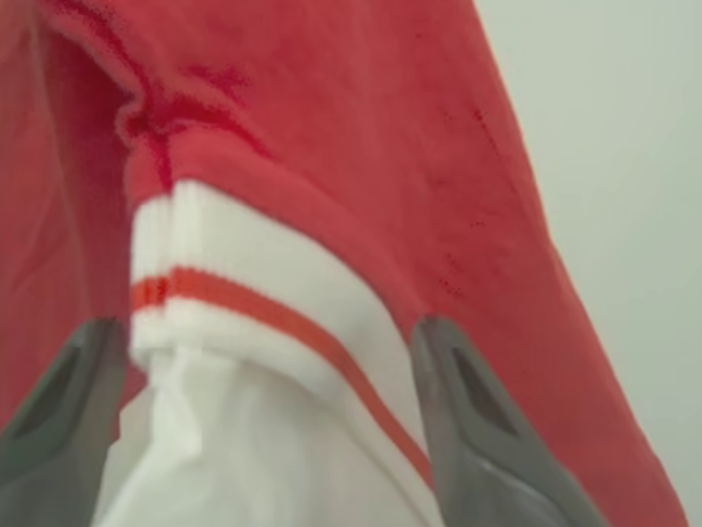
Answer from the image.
Of the spot at pixel <339, 71> and the spot at pixel <585, 158>, the one with the larger depth is the spot at pixel <585, 158>.
From the viewpoint of this photo, the spot at pixel <561, 103> is 69.8cm away.
The z-distance from the camera to the spot at pixel <677, 159> is 62.3cm.
In the depth comparison of the spot at pixel <638, 63> and the spot at pixel <269, 0>, the closer one is the spot at pixel <269, 0>.
The distance from the camera to the spot at pixel <548, 109> is 71.8cm.
